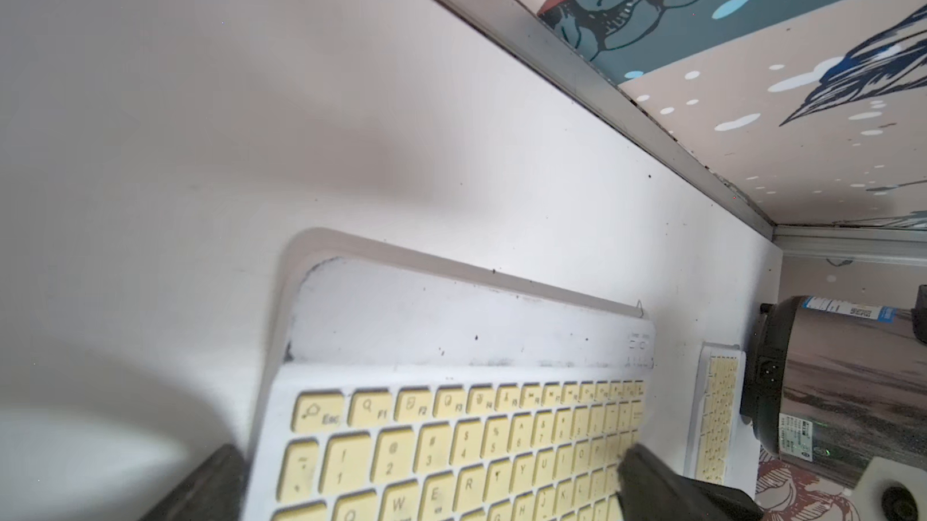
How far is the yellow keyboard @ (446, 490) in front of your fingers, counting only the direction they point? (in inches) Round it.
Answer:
1
